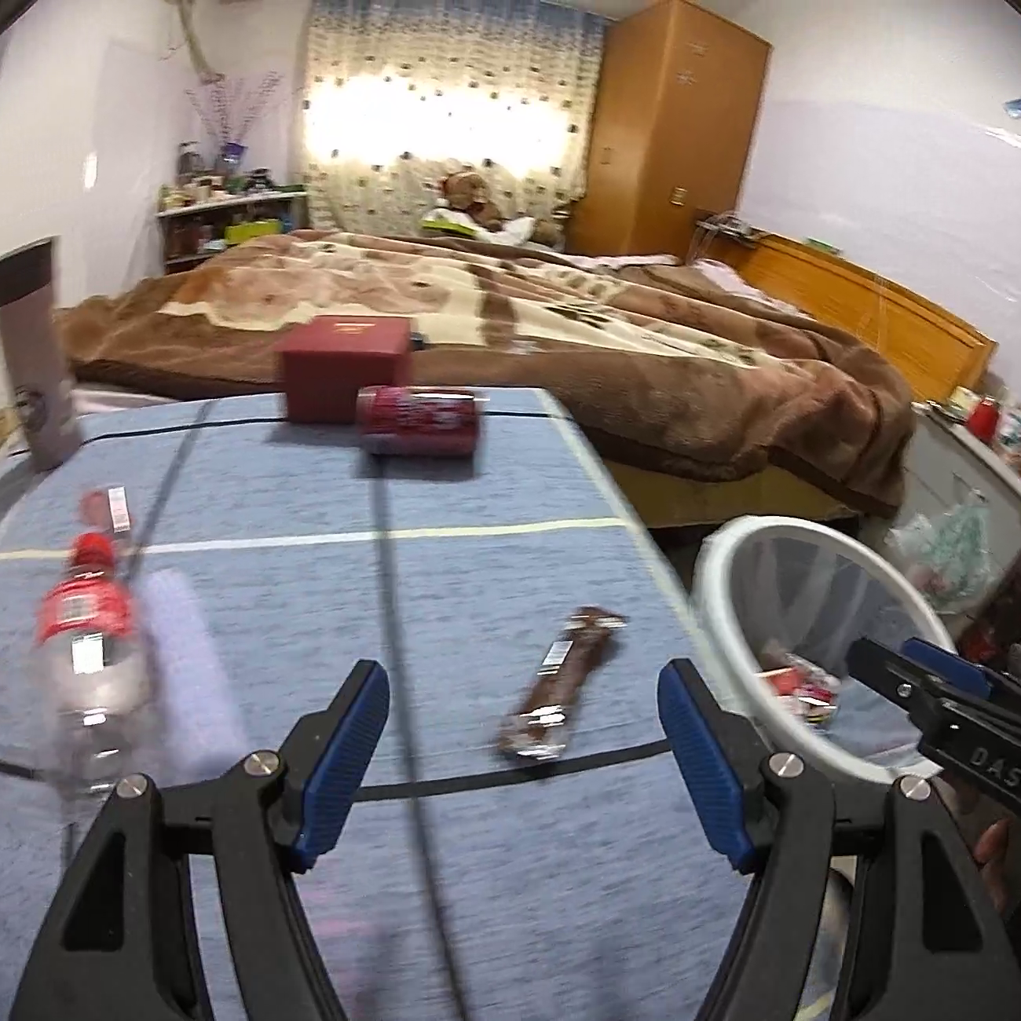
Operator: Could you figure out which of the red can at (419, 419) and the brown snack wrapper at (564, 680) is farther away? Return JSON.
Robot: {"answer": "red can"}
Operator: Any idea how wide the red can at (419, 419) is in centimeters? Return JSON.
Robot: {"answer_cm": 4.7}
Operator: How far is the brown blanket at (607, 329) from where the picture was taken in centimeters? Return JSON.
Robot: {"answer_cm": 87.0}
Operator: Please tell me the depth of the dark red box at (344, 376) as seen from the camera. (Unit: centimeters) Return JSON.
Robot: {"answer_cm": 33.2}
Operator: The blue tablecloth at (457, 900) is how far from the camera in centimeters? Return JSON.
Robot: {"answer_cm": 13.8}
Operator: How long does the red can at (419, 419) measure from end to end in centimeters? Return JSON.
Robot: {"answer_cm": 8.5}
